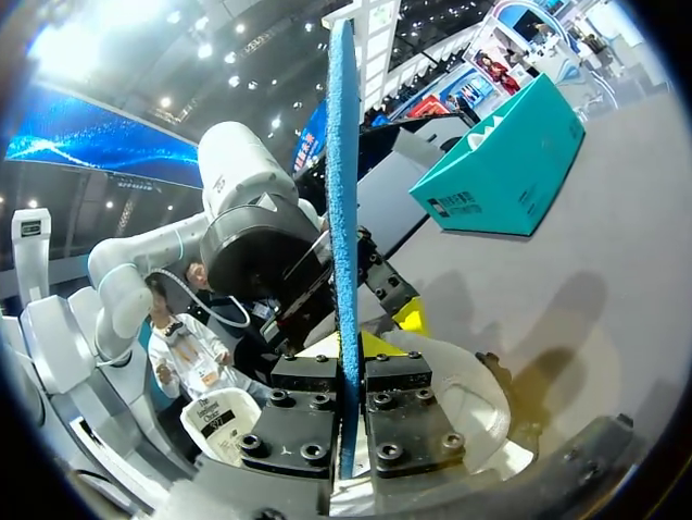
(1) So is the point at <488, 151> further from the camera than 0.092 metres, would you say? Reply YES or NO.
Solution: YES
